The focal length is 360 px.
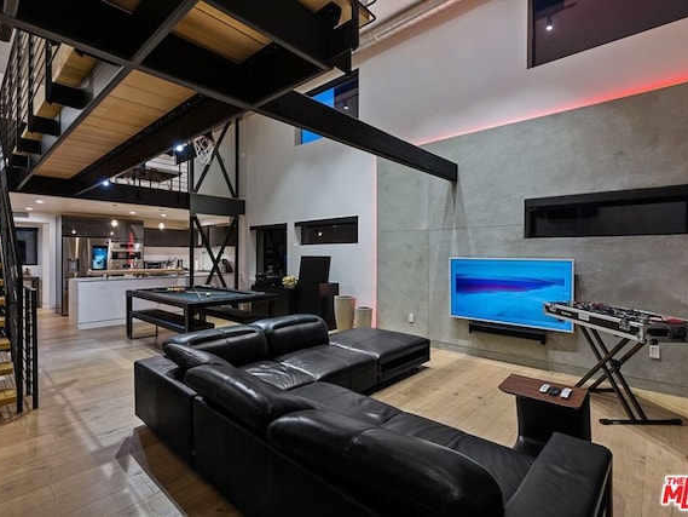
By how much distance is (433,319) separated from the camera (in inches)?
215

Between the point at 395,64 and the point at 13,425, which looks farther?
the point at 395,64

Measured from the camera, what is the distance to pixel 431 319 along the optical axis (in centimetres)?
548

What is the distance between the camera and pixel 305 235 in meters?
7.95

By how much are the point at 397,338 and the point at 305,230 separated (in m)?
4.38

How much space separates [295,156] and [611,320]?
655cm

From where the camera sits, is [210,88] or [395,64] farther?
[395,64]

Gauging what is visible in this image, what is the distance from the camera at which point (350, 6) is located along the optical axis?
2.02m

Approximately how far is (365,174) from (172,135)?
378cm

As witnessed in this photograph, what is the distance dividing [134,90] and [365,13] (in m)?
1.85

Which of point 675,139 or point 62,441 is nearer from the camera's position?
point 62,441

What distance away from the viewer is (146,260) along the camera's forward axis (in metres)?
10.5

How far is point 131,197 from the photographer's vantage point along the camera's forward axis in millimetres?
7005

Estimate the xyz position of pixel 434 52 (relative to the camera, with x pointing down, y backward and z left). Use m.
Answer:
(-3.18, -5.59, -1.39)

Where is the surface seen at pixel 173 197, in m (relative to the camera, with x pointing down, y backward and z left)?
(-1.33, -7.75, 3.76)

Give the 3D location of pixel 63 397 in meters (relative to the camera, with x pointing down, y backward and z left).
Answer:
(1.35, -3.38, 2.72)

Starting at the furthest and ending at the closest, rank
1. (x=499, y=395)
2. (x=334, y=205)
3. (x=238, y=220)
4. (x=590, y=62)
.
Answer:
(x=238, y=220)
(x=334, y=205)
(x=590, y=62)
(x=499, y=395)

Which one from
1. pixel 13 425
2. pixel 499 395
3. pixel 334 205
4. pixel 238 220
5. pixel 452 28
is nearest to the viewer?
pixel 13 425

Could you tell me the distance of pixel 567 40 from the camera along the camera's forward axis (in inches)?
181

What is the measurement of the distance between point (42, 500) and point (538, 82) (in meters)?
6.16

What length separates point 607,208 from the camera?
418 centimetres

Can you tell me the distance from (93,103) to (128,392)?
2.70 meters

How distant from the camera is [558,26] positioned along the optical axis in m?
4.66
